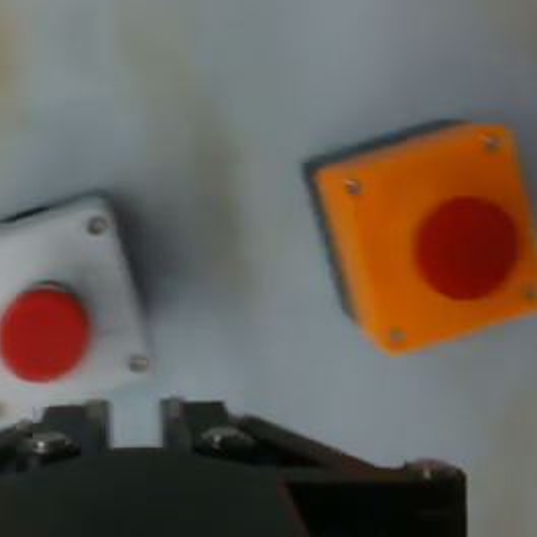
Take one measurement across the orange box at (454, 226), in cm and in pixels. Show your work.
True size ≈ 8.4 cm
Edge pixels: (332, 262), (527, 206)
Apparent size = √((527 − 332)² + (262 − 206)²) = 203 px
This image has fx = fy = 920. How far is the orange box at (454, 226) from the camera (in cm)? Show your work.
Depth = focal length × true size ÷ apparent size = 920 × 8.4 ÷ 203 = 38.1 cm
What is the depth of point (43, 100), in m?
0.419
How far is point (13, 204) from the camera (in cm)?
42.2
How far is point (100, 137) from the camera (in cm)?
42.2
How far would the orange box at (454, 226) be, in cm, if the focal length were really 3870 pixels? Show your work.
Depth = focal length × true size ÷ apparent size = 3870 × 8.4 ÷ 203 = 160.1 cm
